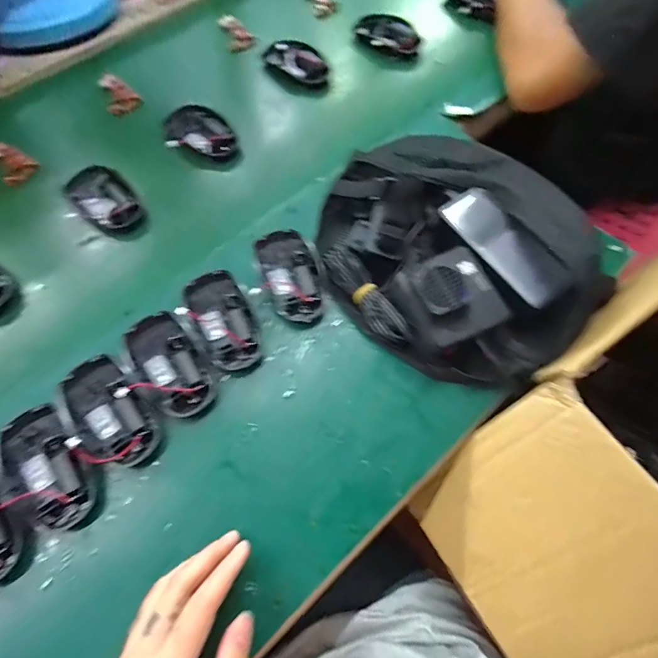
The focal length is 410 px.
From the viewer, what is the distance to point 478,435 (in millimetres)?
356

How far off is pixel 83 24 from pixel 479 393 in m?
0.735

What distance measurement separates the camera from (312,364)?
39.0cm

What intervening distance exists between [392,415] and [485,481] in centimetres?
9.4

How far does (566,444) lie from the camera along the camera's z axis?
1.032 feet

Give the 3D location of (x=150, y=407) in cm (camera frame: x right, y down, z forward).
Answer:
(-15.1, 6.6, 34.8)

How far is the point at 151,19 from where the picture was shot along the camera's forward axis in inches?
24.80

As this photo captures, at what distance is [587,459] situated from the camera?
30.6 cm

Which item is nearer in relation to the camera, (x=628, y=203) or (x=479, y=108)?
(x=479, y=108)

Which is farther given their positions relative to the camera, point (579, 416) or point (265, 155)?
point (265, 155)

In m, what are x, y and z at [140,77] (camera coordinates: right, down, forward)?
(-0.278, -0.371, 0.608)

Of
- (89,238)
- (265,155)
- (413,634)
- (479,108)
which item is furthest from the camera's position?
(265,155)

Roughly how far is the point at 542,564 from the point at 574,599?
29mm

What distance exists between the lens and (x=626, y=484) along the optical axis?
0.961ft

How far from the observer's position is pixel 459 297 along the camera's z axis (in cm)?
33.6

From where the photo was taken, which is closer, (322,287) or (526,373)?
(526,373)

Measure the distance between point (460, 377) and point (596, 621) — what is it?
20.1cm

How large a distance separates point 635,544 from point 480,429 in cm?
12.6

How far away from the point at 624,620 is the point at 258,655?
0.861ft

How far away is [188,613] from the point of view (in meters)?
0.261

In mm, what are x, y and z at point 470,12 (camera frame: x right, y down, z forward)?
(208, -465, 605)

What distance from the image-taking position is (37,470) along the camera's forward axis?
0.339m

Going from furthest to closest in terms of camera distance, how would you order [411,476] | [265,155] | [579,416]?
[265,155] > [411,476] > [579,416]
